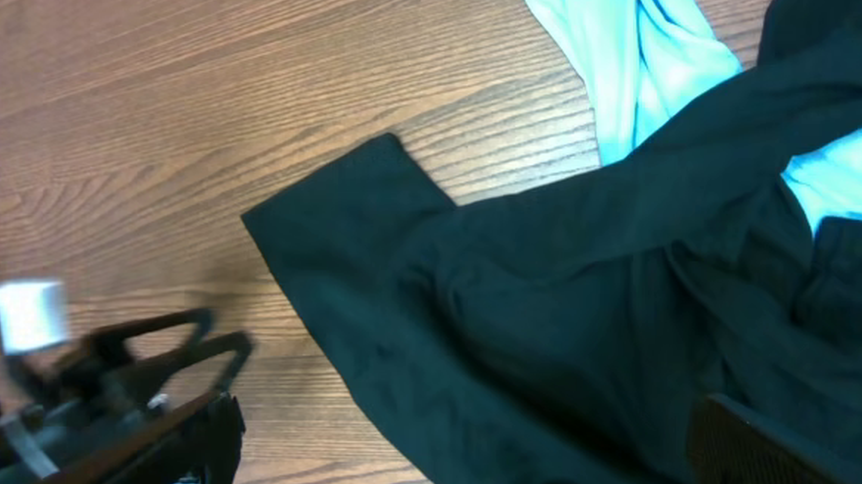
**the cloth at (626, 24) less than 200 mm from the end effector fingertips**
No.

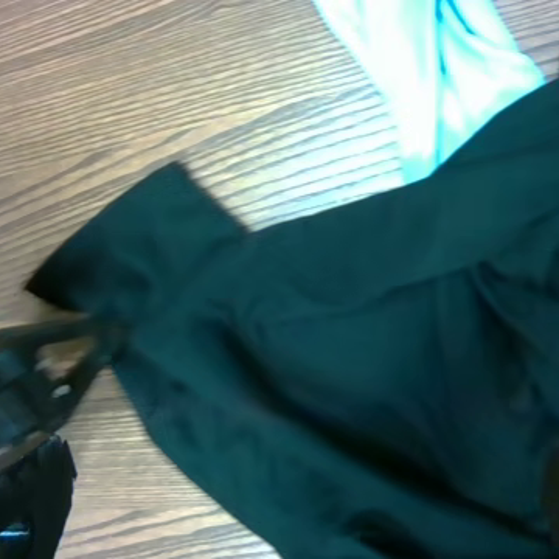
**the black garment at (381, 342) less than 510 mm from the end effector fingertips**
Yes.

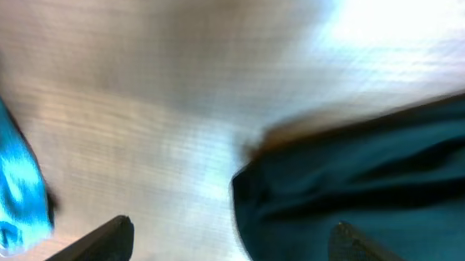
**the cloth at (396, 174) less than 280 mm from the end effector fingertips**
Yes.

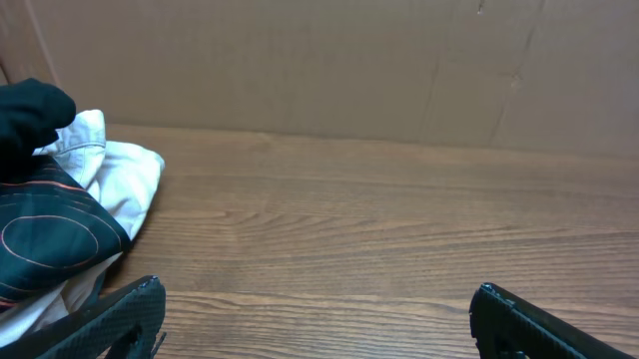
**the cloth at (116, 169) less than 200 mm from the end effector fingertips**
No.

